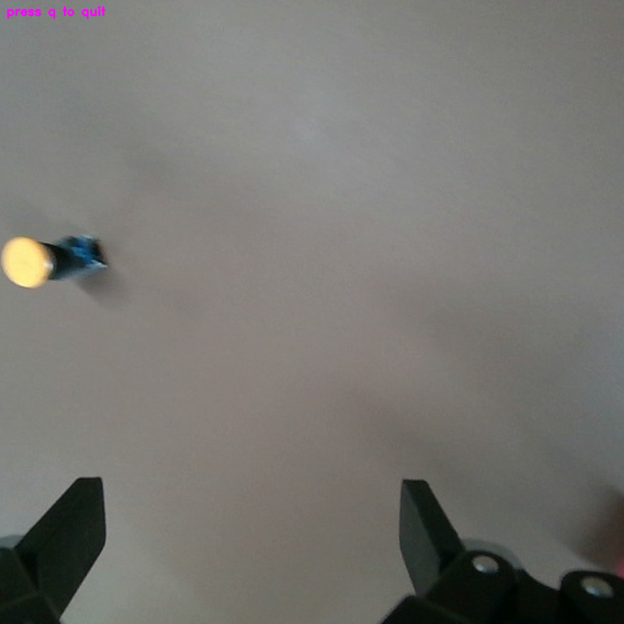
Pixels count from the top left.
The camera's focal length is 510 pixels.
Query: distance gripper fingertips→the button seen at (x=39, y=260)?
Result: 29.9 centimetres
